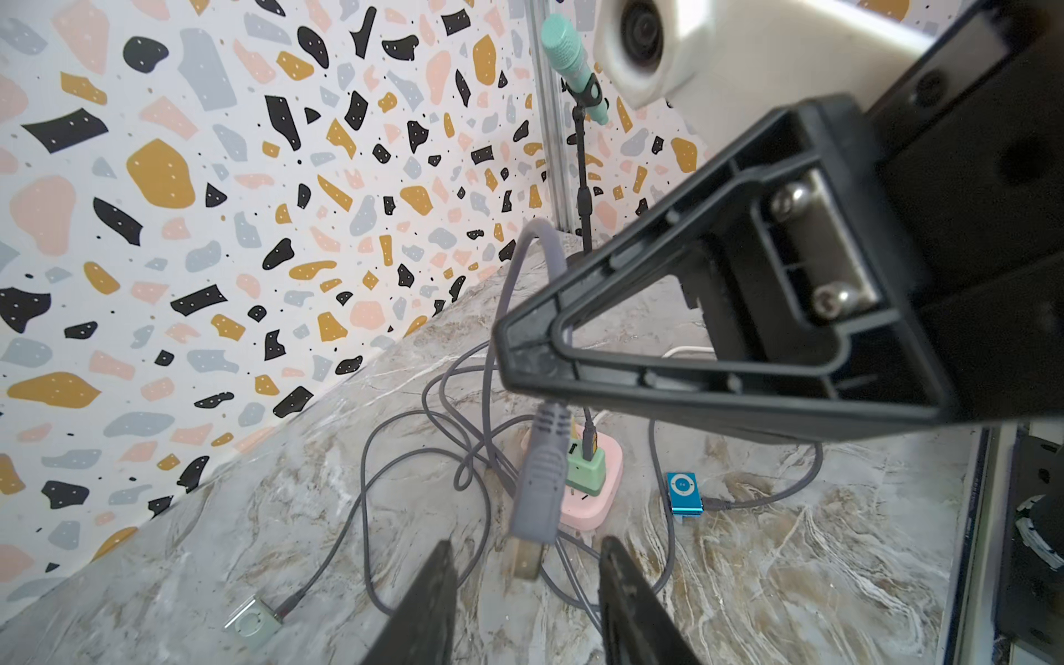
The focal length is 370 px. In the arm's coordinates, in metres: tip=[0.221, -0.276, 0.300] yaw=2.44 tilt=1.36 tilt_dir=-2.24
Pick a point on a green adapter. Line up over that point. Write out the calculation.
Green adapter: pixel (583, 474)
Where the gripper would land: (525, 557)
Error right in the image ≈ 0.017 m
Error up in the image ≈ 0.161 m
Image right, in the arm's axes = (cos(yaw), sin(yaw)) = (cos(2.44), sin(2.44)) = (-0.764, 0.645)
Image up, in the arm's axes = (-sin(yaw), cos(yaw)) = (-0.645, -0.764)
Move = error right * image right + error up * image up = 0.017 * (-0.764, 0.645) + 0.161 * (-0.645, -0.764) = (-0.117, -0.112) m
New position = tip + move = (0.221, -0.276) + (-0.117, -0.112) = (0.104, -0.388) m
Length of the move = sqrt((-0.117)^2 + (-0.112)^2) = 0.162 m
Already lined up (within 0.02 m)? 0.162 >= 0.02, so no
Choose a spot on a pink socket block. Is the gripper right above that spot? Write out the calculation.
Pink socket block: pixel (603, 507)
Where the gripper would land: (525, 557)
Error right in the image ≈ 0.033 m
Error up in the image ≈ 0.150 m
Image right, in the arm's axes = (cos(yaw), sin(yaw)) = (cos(2.44), sin(2.44)) = (-0.764, 0.645)
Image up, in the arm's axes = (-sin(yaw), cos(yaw)) = (-0.645, -0.764)
Move = error right * image right + error up * image up = 0.033 * (-0.764, 0.645) + 0.150 * (-0.645, -0.764) = (-0.122, -0.093) m
New position = tip + move = (0.221, -0.276) + (-0.122, -0.093) = (0.099, -0.369) m
Length of the move = sqrt((-0.122)^2 + (-0.093)^2) = 0.153 m
Lined up (within 0.02 m)? 0.153 >= 0.02, so no
